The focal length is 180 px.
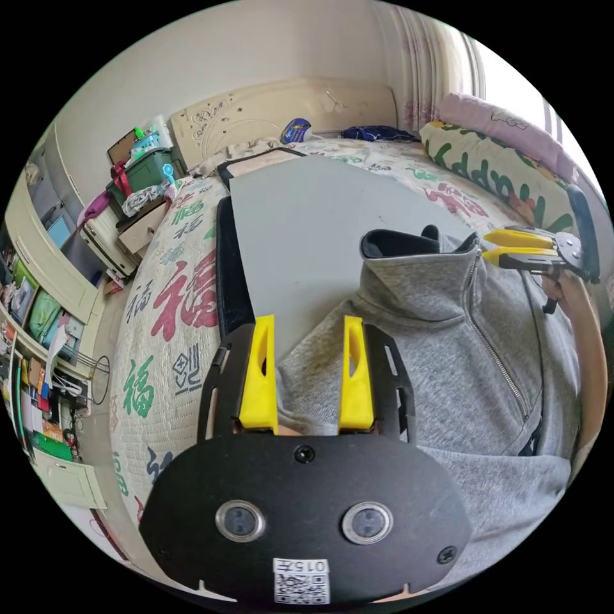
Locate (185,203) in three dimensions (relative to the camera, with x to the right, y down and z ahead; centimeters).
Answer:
(-63.4, -55.8, 68.1)

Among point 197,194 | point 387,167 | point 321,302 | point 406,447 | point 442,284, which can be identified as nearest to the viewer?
point 406,447

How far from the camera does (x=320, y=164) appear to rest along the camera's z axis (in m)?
0.625

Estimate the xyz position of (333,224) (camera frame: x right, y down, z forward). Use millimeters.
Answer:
(48, -182, 342)

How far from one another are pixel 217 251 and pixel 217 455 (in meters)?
0.408

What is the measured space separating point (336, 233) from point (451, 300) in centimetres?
23.5

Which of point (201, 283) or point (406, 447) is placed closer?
point (406, 447)

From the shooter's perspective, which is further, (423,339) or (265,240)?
(265,240)

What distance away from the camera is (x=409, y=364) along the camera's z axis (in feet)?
0.597

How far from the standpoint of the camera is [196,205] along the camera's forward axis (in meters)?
0.635

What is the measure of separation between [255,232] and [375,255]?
0.955 feet

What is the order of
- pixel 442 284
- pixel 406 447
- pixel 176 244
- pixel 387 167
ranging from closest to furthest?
pixel 406 447, pixel 442 284, pixel 176 244, pixel 387 167

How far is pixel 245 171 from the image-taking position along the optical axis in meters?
0.783

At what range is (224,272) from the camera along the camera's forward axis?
313 millimetres

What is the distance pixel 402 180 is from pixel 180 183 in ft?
4.667

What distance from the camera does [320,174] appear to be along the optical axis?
21.15 inches

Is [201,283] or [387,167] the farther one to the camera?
[387,167]

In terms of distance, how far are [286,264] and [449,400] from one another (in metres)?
0.306

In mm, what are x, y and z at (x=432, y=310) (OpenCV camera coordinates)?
(148, -4, 187)

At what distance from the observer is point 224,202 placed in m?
0.527

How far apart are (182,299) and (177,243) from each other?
296 mm

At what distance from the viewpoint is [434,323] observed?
0.656 ft

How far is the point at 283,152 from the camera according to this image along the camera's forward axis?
2.904 ft
